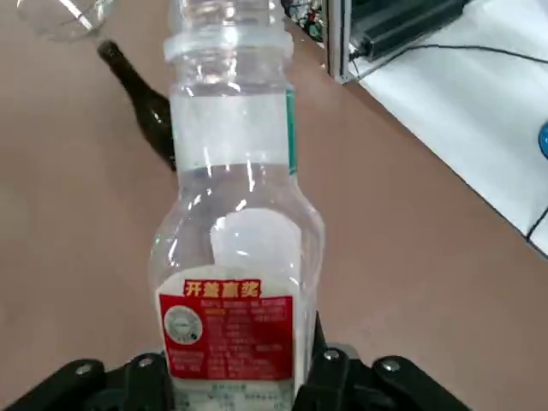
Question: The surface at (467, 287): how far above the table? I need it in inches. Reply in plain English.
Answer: Measured up from the table, the surface at (467, 287) is at 0.0 in.

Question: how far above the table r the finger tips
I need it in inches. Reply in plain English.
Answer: The fingertips are 16.2 in off the table.

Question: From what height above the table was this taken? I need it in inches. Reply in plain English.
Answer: The camera is 22.5 in above the table.

